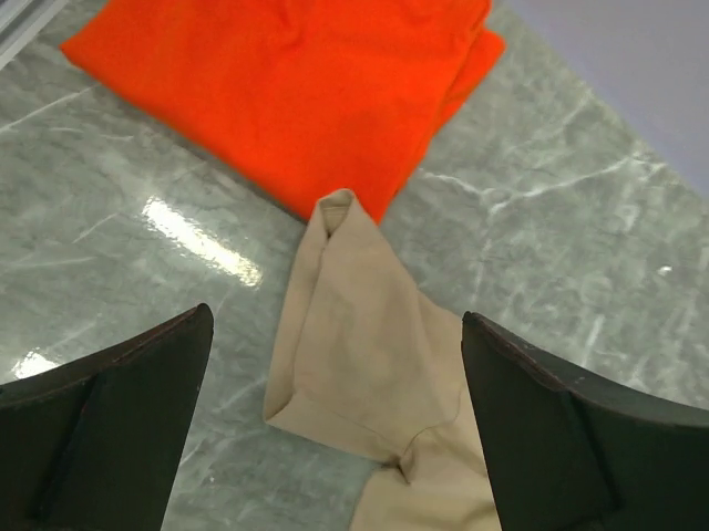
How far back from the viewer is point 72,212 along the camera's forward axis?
0.871ft

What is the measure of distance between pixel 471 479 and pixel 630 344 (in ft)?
0.637

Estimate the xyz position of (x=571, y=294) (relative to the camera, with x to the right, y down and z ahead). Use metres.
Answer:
(0.188, 0.023, 0.372)

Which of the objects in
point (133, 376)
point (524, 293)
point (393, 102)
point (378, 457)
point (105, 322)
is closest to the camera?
point (133, 376)

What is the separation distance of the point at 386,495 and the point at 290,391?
10.7 cm

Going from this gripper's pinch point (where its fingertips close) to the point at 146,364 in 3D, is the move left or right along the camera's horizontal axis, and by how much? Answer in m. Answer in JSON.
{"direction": "left", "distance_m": 0.043}

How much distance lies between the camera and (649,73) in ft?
1.164

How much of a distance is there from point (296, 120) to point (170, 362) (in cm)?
20.1

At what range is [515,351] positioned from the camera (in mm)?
105

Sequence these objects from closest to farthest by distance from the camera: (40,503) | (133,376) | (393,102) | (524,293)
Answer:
1. (40,503)
2. (133,376)
3. (393,102)
4. (524,293)

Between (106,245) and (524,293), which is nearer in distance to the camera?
(106,245)

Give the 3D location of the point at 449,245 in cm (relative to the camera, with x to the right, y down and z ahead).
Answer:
(7.5, -1.8, 34.0)

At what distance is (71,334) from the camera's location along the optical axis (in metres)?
0.262

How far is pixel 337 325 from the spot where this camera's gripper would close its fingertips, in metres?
0.159

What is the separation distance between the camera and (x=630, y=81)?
14.60 inches

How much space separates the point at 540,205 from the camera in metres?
0.367

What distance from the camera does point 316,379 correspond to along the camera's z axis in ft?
0.999

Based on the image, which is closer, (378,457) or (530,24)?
(378,457)

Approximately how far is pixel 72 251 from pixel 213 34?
16.0cm

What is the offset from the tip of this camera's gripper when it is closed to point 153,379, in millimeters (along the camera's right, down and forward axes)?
(-43, 10, -43)

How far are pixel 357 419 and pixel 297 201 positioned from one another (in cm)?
16.0

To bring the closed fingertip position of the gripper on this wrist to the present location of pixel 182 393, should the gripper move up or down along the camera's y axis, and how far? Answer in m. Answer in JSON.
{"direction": "down", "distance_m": 0.018}

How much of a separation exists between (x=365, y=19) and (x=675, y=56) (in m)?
0.244

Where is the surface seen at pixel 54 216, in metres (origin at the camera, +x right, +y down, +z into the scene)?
(-0.183, -0.032, 0.263)

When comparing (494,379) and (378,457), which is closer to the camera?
(494,379)

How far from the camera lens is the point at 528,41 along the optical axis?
37.2cm

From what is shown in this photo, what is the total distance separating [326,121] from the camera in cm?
28.1
